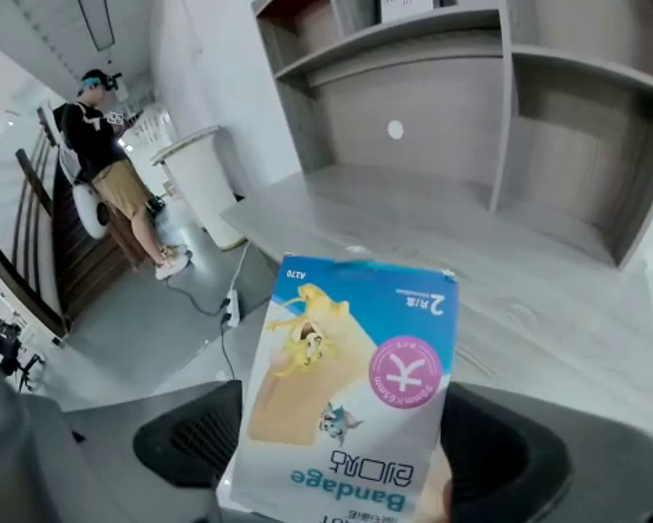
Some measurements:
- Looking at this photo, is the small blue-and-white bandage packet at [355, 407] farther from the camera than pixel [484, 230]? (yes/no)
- no
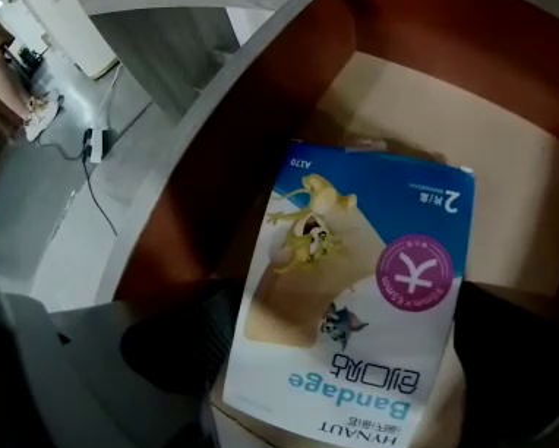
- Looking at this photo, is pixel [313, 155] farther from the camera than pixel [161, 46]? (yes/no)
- no
